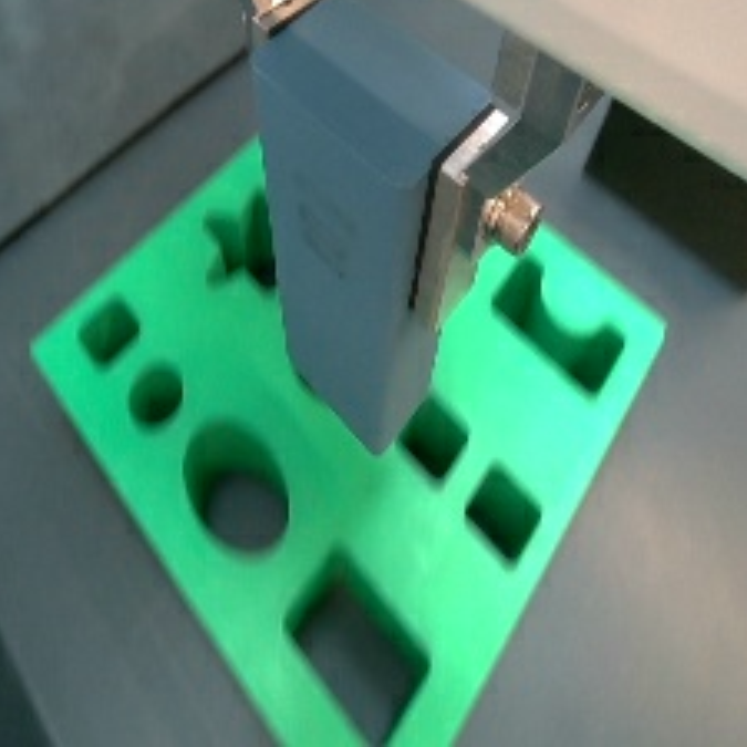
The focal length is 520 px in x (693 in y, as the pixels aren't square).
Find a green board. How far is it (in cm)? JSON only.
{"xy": [174, 370], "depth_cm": 25.4}
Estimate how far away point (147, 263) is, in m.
0.278
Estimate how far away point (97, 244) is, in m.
0.346
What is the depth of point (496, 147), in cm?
10.6
